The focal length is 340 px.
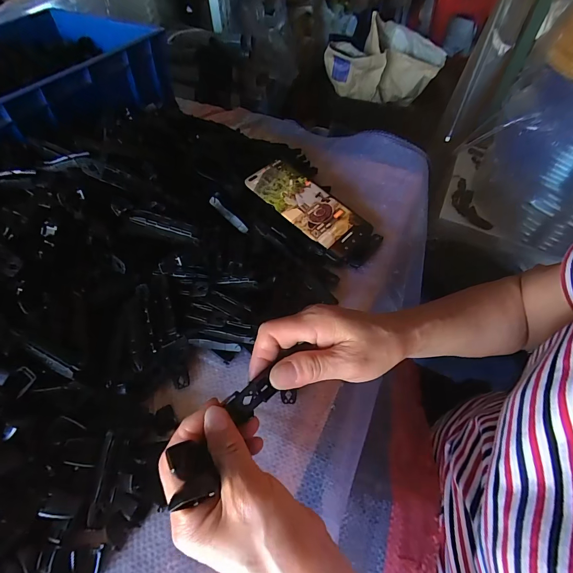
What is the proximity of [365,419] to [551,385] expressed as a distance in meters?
0.140

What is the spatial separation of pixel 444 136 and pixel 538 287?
90.4 centimetres

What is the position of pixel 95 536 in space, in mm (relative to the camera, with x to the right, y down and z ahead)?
(-139, 182, 245)

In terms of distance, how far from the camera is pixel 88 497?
0.243m

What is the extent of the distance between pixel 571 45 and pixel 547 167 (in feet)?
0.698

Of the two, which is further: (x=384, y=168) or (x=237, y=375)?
(x=384, y=168)

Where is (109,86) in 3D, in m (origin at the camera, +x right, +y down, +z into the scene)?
(-0.248, -0.281, 0.471)

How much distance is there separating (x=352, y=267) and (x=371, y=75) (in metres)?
0.903

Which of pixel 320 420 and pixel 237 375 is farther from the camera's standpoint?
pixel 237 375

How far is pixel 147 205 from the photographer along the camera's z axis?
307 millimetres

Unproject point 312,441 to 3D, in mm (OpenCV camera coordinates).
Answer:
(22, 129, 280)

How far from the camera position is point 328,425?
0.288 m

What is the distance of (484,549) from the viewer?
20.4 centimetres

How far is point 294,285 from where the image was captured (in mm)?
353

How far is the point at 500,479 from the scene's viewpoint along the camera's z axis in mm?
214

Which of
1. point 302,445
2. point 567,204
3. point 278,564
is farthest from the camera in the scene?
point 567,204

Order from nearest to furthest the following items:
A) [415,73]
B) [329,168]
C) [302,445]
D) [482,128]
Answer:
[302,445]
[329,168]
[482,128]
[415,73]

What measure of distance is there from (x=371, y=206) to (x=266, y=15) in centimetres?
100.2

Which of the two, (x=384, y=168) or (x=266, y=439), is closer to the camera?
(x=266, y=439)

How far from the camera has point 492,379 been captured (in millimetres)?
468

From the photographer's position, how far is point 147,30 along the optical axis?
0.530 m

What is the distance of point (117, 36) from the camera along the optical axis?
1.837 ft

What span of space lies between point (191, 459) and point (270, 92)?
1260 mm
